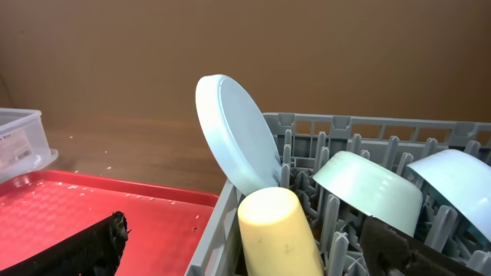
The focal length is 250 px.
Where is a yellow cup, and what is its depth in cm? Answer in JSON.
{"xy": [280, 229], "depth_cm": 20.4}
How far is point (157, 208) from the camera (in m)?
0.377
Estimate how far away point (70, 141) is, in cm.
60.9
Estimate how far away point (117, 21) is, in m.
0.633
